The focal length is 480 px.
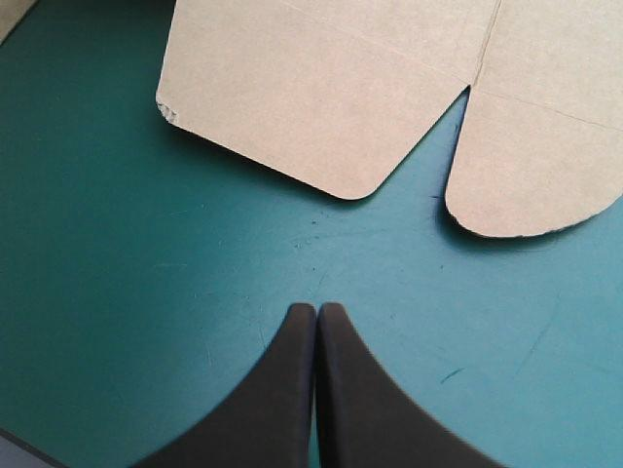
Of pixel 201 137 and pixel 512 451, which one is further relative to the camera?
pixel 201 137

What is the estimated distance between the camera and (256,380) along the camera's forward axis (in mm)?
83

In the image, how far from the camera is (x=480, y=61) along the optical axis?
0.282 m

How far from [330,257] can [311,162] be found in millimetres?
53

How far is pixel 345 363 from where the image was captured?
0.089m

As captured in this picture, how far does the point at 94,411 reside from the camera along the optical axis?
0.693 ft

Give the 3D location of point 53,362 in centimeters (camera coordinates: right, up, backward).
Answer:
(-11.6, -6.8, -21.9)

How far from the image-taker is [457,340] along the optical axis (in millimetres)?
225

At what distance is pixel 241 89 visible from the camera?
10.39 inches

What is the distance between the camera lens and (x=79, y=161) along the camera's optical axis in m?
0.260

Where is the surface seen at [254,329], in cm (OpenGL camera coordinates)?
(-2.6, -5.5, -22.6)

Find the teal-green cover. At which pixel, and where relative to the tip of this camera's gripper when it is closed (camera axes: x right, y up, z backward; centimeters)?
(146,292), offset (-8.0, -0.7, -11.0)

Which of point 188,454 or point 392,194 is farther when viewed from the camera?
point 392,194

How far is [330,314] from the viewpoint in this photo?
11.0cm

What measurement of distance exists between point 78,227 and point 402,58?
0.651ft

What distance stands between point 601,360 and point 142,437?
0.679 ft

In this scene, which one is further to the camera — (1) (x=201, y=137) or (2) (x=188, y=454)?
(1) (x=201, y=137)

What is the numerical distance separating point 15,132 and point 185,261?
0.125 meters
